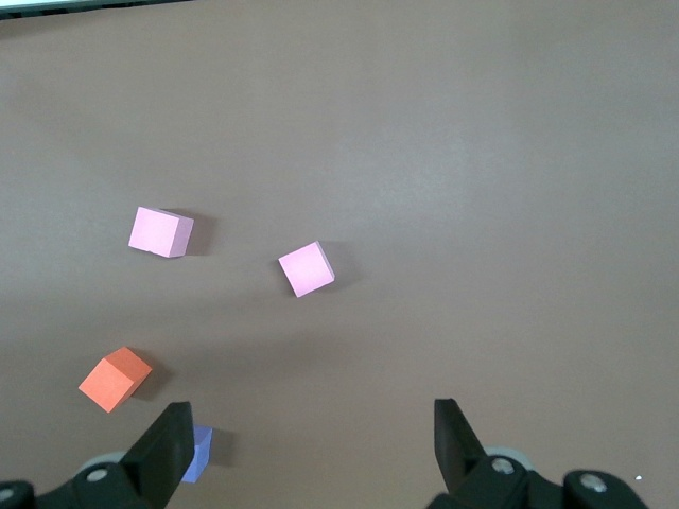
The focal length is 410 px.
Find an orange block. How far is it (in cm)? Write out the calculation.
Pixel: (121, 371)
Edges: (98, 363), (131, 392)
Apparent span = √((131 − 98)² + (392 − 363)²) = 44 px
Real span ≈ 6.6 cm
Depth = focal length × real span / apparent span = 410 × 6.6 / 44 = 61.5 cm
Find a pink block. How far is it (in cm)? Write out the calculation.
Pixel: (308, 269)
Edges: (298, 250), (317, 288)
Apparent span = √((317 − 298)² + (288 − 250)²) = 42 px
Real span ≈ 6.1 cm
Depth = focal length × real span / apparent span = 410 × 6.1 / 42 = 59.5 cm
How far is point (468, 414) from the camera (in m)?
0.66
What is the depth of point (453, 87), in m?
0.63
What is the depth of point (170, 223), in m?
0.59
